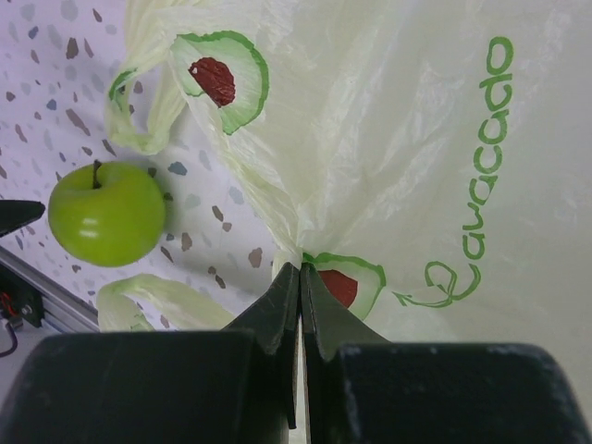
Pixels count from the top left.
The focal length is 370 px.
- Say the depth of the surface at (336, 154).
(A) 179 mm
(B) 92 mm
- A
- Looking at this photo, what's the depth of the surface at (573, 25)?
(A) 73 mm
(B) 152 mm
- B
- Can you measure the surface at (255, 81) to the surface at (50, 18)?
(A) 467 mm
(B) 234 mm
- B
- Is the surface at (277, 297) more in the foreground than the surface at (255, 81)?
(A) No
(B) Yes
- B
- Is the surface at (50, 18) located more distant from the camera compared to the surface at (561, 171)?
(A) No
(B) Yes
- B
- Quick one: depth of the surface at (338, 91)?
(A) 106 mm
(B) 182 mm
- B
- Tell me how far it is between the surface at (561, 171) and the surface at (573, 25).
(A) 121 mm
(B) 63 mm
- B
- The surface at (277, 297) to the surface at (336, 154), how far?
(A) 48 mm
(B) 95 mm
(C) 68 mm
- B
